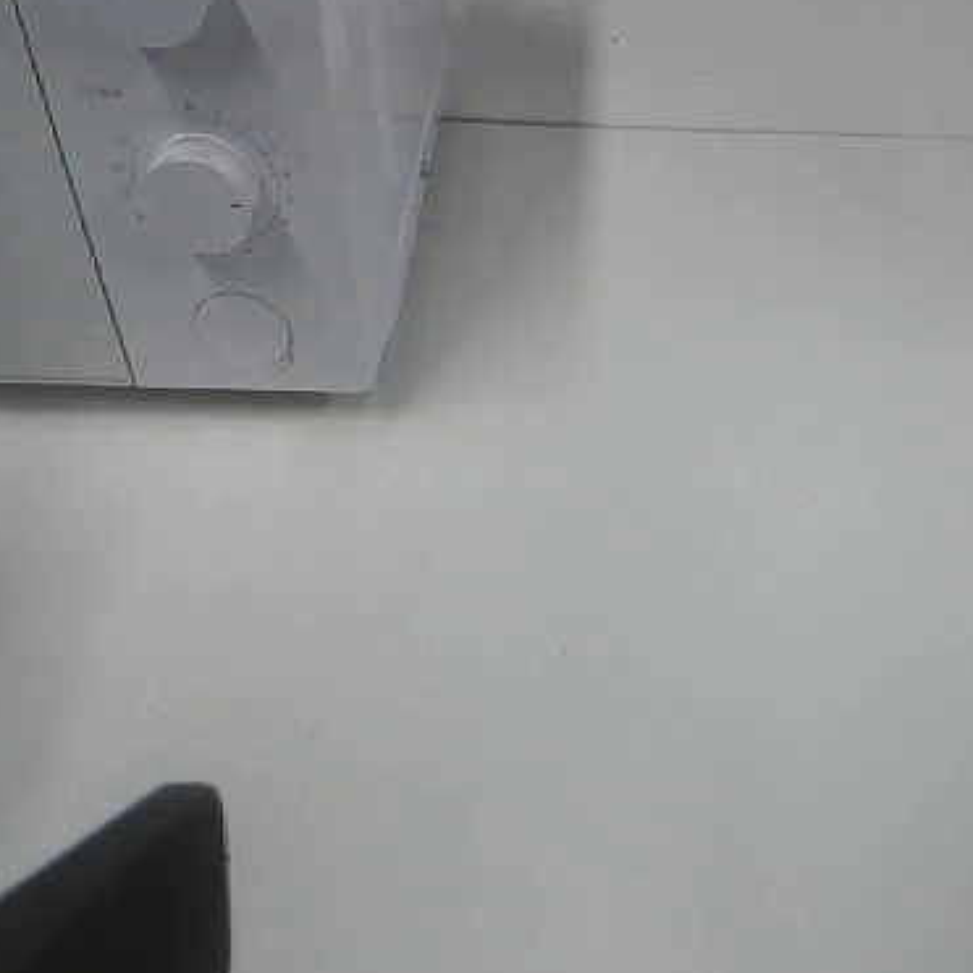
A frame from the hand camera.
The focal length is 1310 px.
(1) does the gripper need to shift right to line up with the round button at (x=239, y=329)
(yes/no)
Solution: no
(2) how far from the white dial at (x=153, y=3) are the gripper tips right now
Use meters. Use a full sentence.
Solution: The gap between the jaw tips and the white dial at (x=153, y=3) is about 0.361 meters.
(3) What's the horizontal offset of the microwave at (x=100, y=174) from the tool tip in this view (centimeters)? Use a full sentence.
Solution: Seen from the wrist camera, the microwave at (x=100, y=174) is offset from the fingertips by 17.8 centimeters to the left.
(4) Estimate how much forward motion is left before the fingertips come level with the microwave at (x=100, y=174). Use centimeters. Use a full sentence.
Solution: The approach-axis offset between the TCP and the microwave at (x=100, y=174) is 36.4 centimeters.
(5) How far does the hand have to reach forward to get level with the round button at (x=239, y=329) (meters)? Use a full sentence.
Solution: The forward offset of the round button at (x=239, y=329) from the gripper's fingertips along the approach axis is 0.391 meters.
